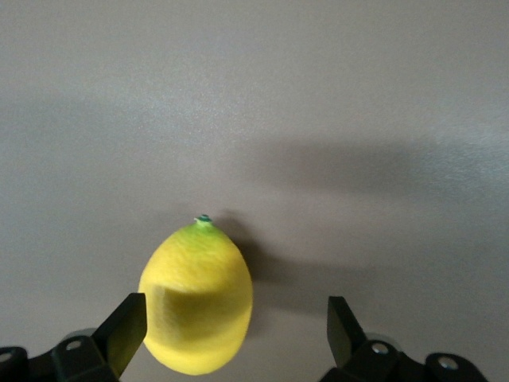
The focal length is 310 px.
<question>how far from the lemon are the gripper tips right now</question>
<answer>Approx. 29 mm.</answer>
